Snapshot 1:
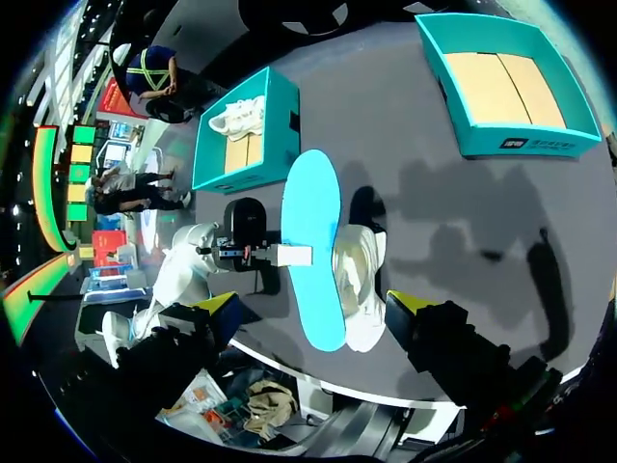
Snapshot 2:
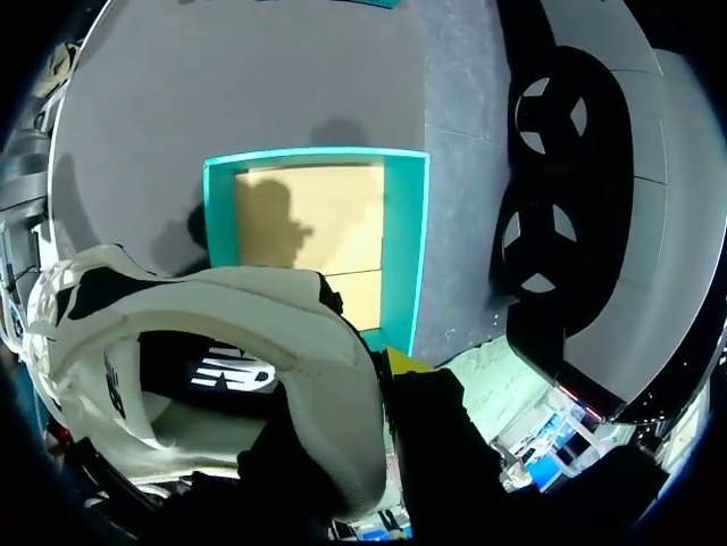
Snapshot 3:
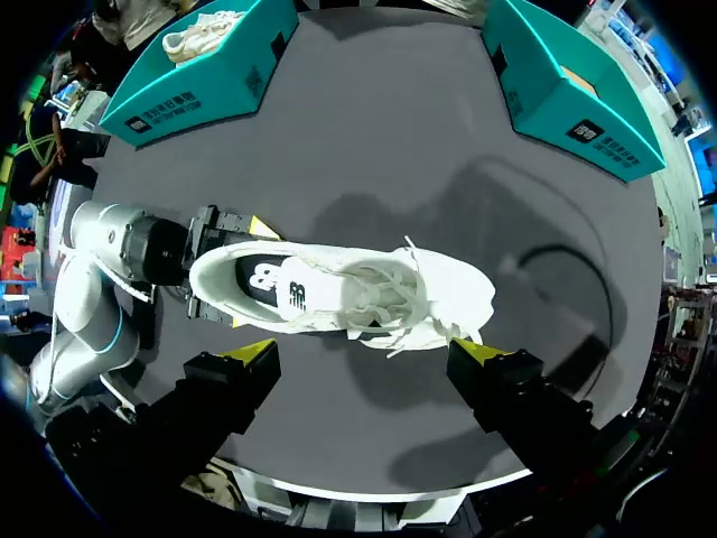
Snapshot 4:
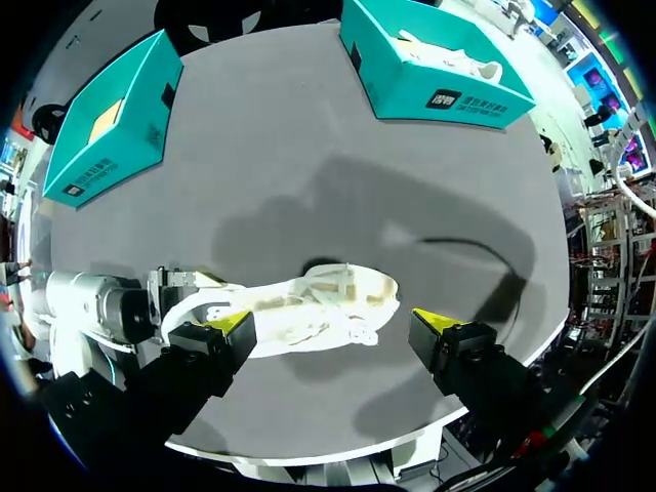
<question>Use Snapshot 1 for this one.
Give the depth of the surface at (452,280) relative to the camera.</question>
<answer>33.3cm or so.</answer>
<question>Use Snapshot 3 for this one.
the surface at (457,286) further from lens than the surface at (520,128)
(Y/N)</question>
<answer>N</answer>
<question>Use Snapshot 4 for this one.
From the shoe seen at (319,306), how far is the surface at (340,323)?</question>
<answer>Roughly 3.0cm.</answer>
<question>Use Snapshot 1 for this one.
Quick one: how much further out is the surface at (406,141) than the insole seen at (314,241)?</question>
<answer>14.6cm more distance.</answer>
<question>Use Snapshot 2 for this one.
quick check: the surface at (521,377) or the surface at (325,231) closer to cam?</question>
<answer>The surface at (325,231) is closest.</answer>
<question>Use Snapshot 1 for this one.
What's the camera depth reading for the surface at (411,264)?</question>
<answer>38.3cm.</answer>
